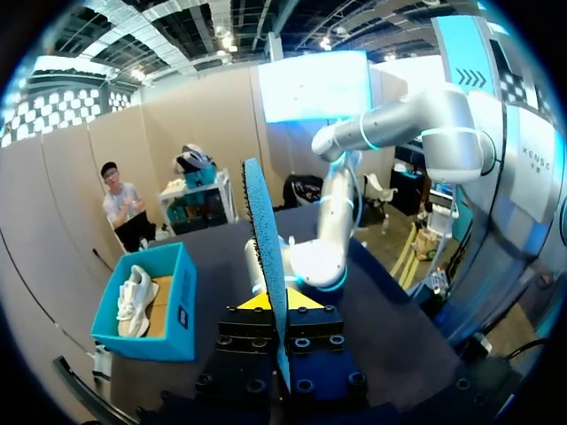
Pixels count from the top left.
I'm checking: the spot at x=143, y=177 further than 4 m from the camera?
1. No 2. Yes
1
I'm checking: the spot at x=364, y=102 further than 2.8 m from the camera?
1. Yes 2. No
2
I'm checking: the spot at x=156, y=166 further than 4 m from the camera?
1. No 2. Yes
1
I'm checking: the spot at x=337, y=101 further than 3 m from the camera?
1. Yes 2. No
2
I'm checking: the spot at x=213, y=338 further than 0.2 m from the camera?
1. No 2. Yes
2
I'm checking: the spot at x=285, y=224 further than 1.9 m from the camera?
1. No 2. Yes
1
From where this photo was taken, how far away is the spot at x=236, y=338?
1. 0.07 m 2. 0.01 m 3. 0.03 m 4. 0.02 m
1
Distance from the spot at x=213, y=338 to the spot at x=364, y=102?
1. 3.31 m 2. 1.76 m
2
